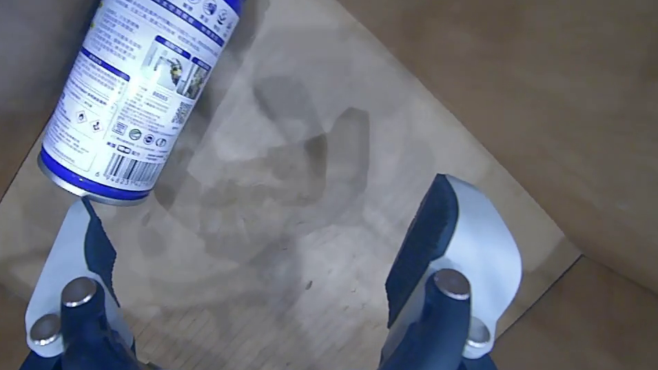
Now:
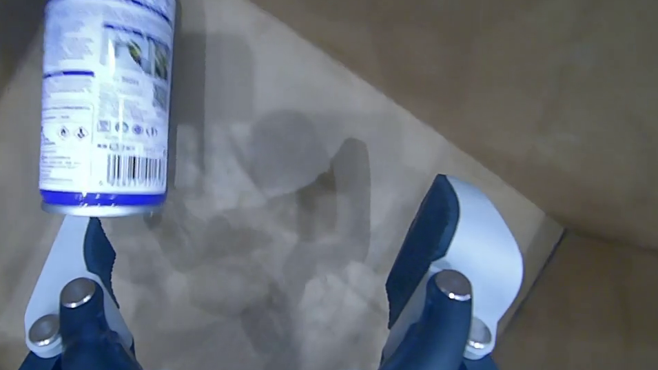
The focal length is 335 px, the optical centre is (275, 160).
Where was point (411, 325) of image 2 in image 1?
on the gripper
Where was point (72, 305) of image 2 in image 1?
on the gripper
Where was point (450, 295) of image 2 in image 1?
on the gripper
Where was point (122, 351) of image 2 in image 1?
on the gripper
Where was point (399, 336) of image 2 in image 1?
on the gripper
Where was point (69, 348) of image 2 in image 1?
on the gripper
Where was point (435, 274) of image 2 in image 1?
on the gripper
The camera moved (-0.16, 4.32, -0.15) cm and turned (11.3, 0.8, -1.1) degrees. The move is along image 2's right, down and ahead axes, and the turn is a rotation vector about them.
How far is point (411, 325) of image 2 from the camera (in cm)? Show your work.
In image 1: it moves with the camera, so can't triangulate
Depth by eye ≈ 7.0 cm
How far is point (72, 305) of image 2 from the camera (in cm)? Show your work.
In image 1: it moves with the camera, so can't triangulate
Depth by eye ≈ 7.7 cm
